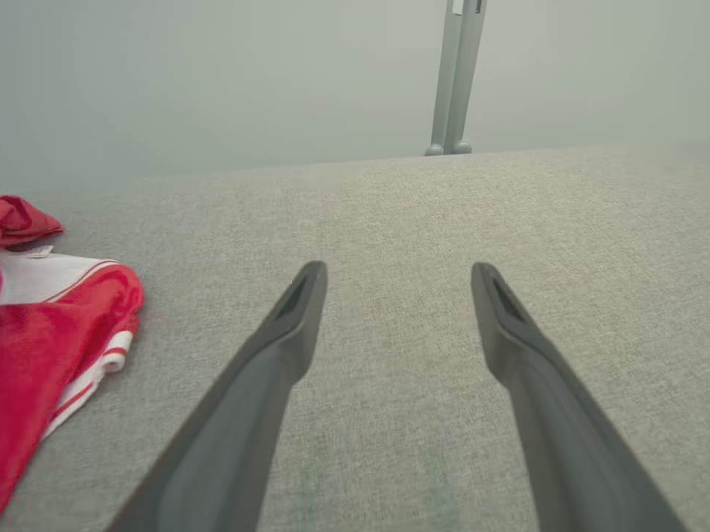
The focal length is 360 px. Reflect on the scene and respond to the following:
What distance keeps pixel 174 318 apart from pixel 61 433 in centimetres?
6.9

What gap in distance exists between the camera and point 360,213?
28.4cm

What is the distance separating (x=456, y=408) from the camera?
0.166 metres

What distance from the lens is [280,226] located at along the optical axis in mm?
274

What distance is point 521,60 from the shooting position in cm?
62.0

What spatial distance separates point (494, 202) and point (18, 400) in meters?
0.317

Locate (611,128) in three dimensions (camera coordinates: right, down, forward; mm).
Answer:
(581, -314, 743)

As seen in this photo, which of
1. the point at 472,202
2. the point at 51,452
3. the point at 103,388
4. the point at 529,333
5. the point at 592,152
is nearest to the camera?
the point at 529,333

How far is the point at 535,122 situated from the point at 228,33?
1.956ft

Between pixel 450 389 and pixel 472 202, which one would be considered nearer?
pixel 450 389

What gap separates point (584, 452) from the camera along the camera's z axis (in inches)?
2.15

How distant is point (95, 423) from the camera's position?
16.9cm

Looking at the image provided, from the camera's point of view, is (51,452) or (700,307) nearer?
(51,452)

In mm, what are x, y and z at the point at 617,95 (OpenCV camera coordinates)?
(561, -365, 692)

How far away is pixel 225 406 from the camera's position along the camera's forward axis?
6.6 centimetres

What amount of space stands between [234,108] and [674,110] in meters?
0.956

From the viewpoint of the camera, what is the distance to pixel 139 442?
162 mm

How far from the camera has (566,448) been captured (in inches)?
2.21

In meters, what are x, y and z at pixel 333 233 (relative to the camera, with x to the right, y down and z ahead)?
(-0.015, -0.024, 0.264)

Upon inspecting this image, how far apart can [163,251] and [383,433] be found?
19.2 cm

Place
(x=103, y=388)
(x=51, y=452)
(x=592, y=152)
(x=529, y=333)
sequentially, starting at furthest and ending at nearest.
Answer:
(x=592, y=152)
(x=103, y=388)
(x=51, y=452)
(x=529, y=333)

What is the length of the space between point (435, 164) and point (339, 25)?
335 mm

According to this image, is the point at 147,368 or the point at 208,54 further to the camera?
the point at 208,54
